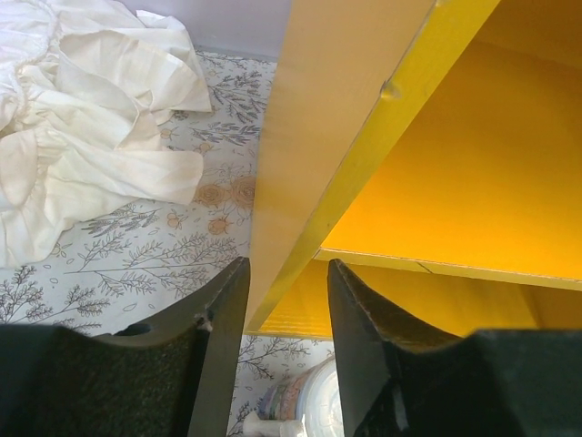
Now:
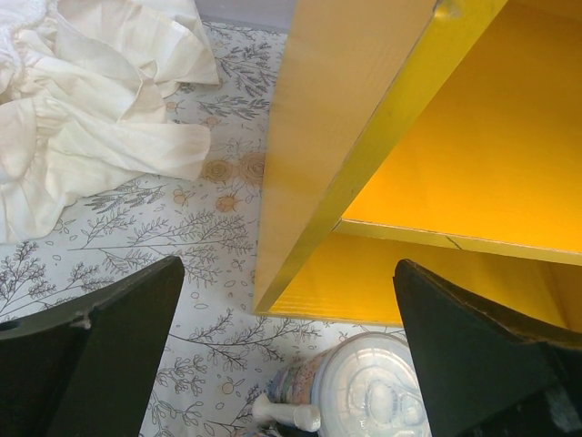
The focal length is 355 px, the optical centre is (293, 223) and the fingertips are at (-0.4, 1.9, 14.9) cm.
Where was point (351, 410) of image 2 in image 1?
[333, 424]
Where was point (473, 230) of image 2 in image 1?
[442, 256]
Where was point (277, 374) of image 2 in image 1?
[267, 392]
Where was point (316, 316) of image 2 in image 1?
[305, 334]
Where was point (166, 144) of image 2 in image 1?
[161, 170]
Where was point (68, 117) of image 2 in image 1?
[67, 147]
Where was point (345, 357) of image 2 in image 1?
[327, 374]
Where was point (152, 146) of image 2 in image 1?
[147, 172]
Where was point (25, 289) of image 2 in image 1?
[22, 312]
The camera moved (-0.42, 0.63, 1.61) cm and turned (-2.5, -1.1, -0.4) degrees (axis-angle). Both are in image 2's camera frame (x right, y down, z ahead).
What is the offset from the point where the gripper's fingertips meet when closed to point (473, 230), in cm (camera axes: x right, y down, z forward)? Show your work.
Same point in image 1: (442, 256)
Lens distortion: small
Corrected for the turn = (442, 256) rotated by (2.5, 1.1, 0.4) degrees = (449, 242)
Parallax in x = 449 - 473 = -24 px
Pixels from centre = 449 - 293 = 156 px
Depth = (focal length × move right - pixels from centre × move ahead) / parallax = (355 × (-0.42) - 156 × 1.61) / (-24) = (-149.1 - 251.16) / (-24) = -400.26 / (-24) = 16.7 cm
Right of the camera = (x - centre x) × depth / focal length = (473 - 293) × 16.7 / 355 = 8.5 cm
Down from the camera = (y - centre y) × depth / focal length = (230 - 223) × 16.7 / 355 = 0.3 cm
From the fingertips = (right, down, depth) - fingertips = (8.5, 0.3, 16.7) - (-0.4, 1.9, 14.9) = (8.9, -1.6, 1.8) cm
Is that point where the fingertips would close? no
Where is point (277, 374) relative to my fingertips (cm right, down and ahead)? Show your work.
Same point in image 1: (267, 392)
Lens distortion: small
Corrected for the turn = (267, 392) rotated by (2.5, 1.1, 0.4) degrees = (273, 373)
Parallax in x = 273 - 277 = -4 px, too small to triangulate
Depth by eye ≈ 28.2 cm
Right of the camera = (x - centre x) × depth / focal length = (277 - 293) × 28.2 / 355 = -1.3 cm
Down from the camera = (y - centre y) × depth / focal length = (374 - 223) × 28.2 / 355 = 12.0 cm
From the fingertips = (right, down, depth) - fingertips = (-1.3, 12.0, 28.2) - (-0.4, 1.9, 14.9) = (-0.9, 10.1, 13.3) cm
Is that point where the fingertips would close? no
